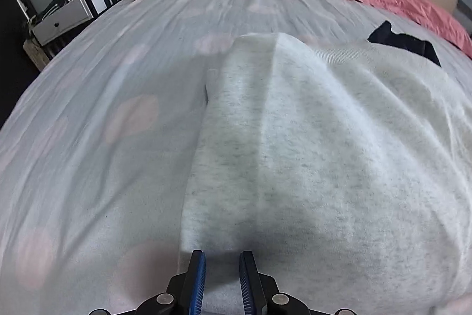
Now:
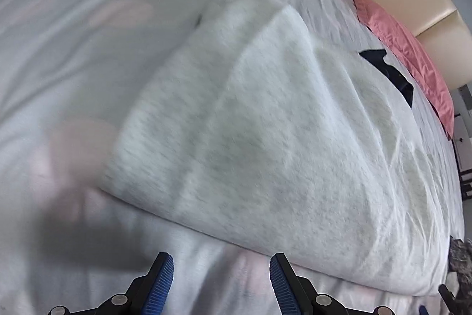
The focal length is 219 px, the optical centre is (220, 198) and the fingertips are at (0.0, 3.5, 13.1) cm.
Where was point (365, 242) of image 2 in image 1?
[450, 264]
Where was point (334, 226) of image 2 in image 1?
[415, 269]
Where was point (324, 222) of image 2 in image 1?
[405, 271]
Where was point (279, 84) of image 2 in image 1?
[312, 147]
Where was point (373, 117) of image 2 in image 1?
[416, 107]
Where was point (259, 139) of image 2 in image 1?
[313, 225]
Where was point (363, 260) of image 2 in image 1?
[452, 282]
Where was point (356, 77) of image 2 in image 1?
[379, 70]
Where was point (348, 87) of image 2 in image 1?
[379, 89]
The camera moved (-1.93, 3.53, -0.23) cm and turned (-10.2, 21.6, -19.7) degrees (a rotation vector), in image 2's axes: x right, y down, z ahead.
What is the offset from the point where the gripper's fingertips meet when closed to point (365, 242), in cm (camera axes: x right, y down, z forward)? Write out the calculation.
Same point in image 1: (450, 264)
Lens distortion: too large to triangulate
Depth ≈ 15.5 cm
Right of the camera ≈ 12.4 cm
Down from the camera ≈ 3.8 cm
From the fingertips = (right, down, depth) - fingertips = (12.4, 3.8, 15.5) - (0.0, 3.5, 13.1) = (12.4, 0.3, 2.4) cm
Is that point where the fingertips would close? no
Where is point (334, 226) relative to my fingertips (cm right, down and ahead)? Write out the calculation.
Same point in image 1: (415, 269)
Lens distortion: too large to triangulate
Depth ≈ 14.6 cm
Right of the camera ≈ 8.4 cm
Down from the camera ≈ 2.1 cm
From the fingertips = (right, down, depth) - fingertips = (8.4, 2.1, 14.6) - (0.0, 3.5, 13.1) = (8.4, -1.4, 1.5) cm
Is that point where the fingertips would close? no
